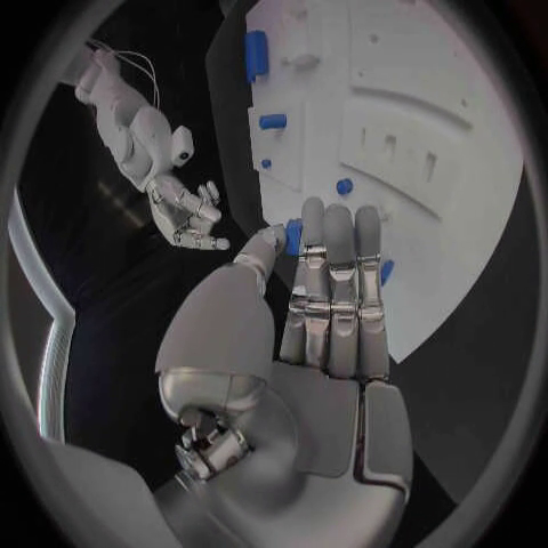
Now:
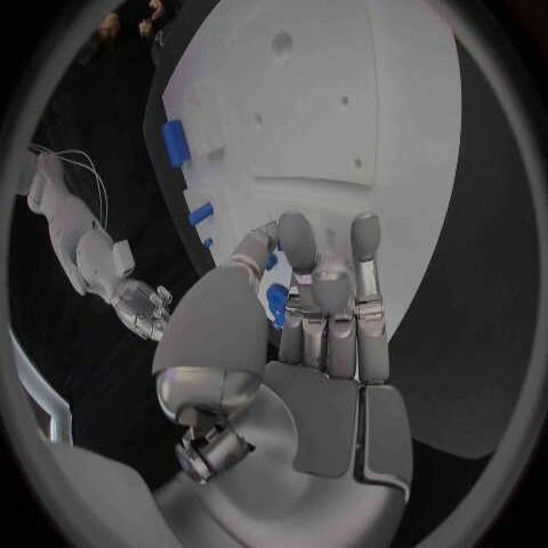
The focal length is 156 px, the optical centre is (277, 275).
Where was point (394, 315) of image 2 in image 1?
[469, 275]
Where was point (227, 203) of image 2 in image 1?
[307, 116]
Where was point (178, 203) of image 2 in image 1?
[234, 128]
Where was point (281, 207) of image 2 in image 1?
[379, 122]
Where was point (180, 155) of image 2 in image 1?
[260, 63]
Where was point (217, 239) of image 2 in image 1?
[280, 157]
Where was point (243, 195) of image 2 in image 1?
[332, 108]
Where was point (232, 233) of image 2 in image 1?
[303, 150]
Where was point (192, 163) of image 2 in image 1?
[269, 77]
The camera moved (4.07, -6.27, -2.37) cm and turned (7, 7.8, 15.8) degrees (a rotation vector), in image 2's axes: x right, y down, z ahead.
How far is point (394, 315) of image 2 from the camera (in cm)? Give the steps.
Match in image 1: (469, 275)
Lens distortion: too large to triangulate
Depth by eye ~ 11.7 cm
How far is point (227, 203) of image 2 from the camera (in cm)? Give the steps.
Match in image 1: (307, 116)
Lens distortion: too large to triangulate
Depth by eye ~ 19.9 cm
